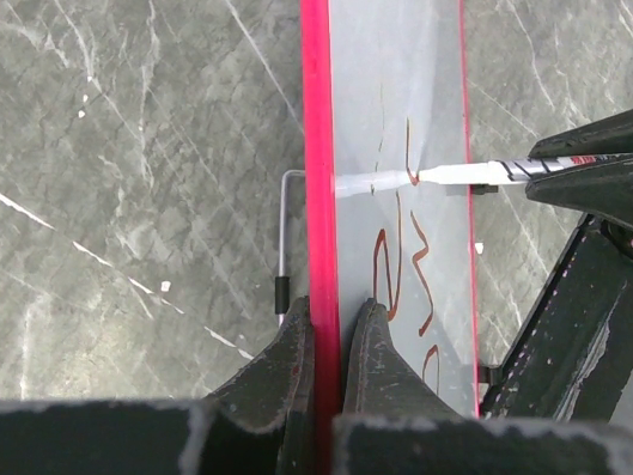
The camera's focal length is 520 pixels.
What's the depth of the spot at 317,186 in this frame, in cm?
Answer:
~12.2 centimetres
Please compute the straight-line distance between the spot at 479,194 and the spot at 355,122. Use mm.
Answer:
~304 millimetres
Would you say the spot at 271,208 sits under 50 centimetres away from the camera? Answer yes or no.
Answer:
Yes
